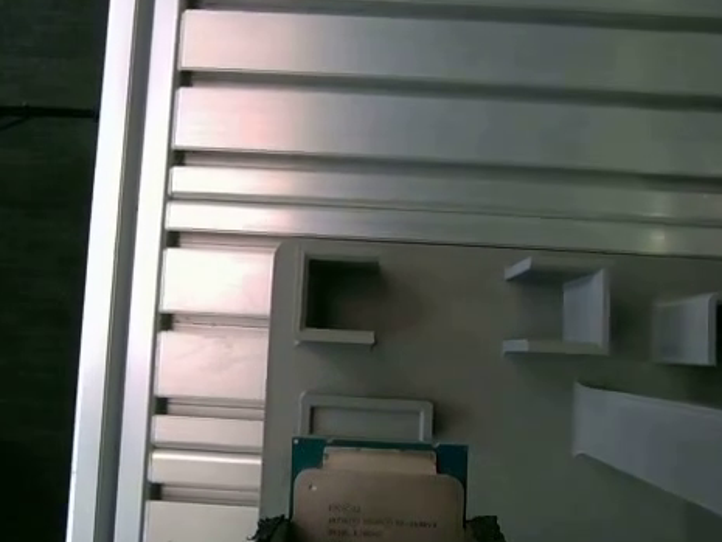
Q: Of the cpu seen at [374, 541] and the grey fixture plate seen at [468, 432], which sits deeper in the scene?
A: grey fixture plate
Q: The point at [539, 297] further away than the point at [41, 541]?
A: No.
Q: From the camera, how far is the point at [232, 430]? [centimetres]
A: 28.4
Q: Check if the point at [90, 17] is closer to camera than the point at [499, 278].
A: No.
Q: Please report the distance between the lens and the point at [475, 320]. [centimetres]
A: 28.5
